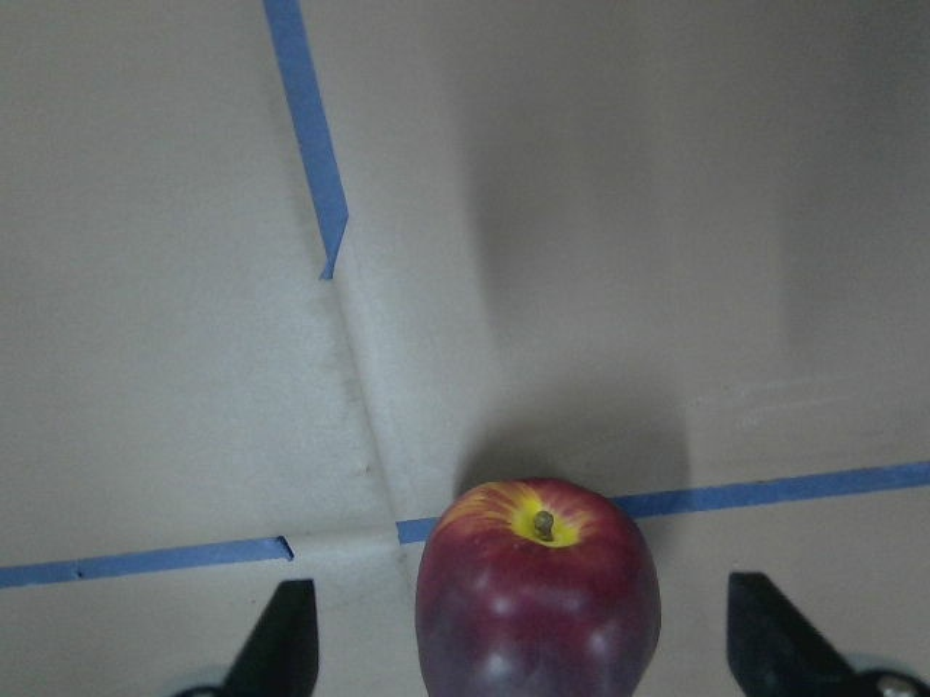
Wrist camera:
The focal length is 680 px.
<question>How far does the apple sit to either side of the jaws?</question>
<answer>right by 7 millimetres</answer>
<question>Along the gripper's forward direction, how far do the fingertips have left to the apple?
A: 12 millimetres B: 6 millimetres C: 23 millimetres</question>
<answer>C</answer>
